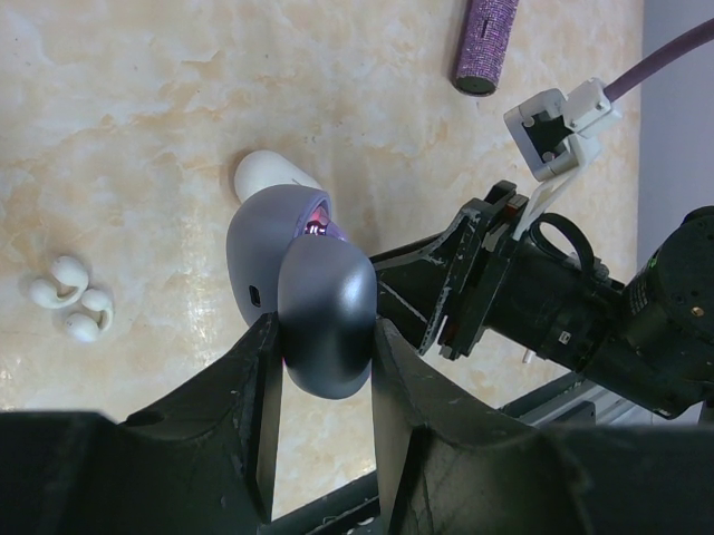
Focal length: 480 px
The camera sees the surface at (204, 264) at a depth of 0.288 meters.
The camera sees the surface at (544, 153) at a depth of 0.246 meters.
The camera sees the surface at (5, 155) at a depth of 0.217 meters.
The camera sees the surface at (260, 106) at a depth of 0.305 meters.
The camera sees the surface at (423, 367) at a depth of 0.103 meters.
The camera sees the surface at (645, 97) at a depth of 0.722 meters.
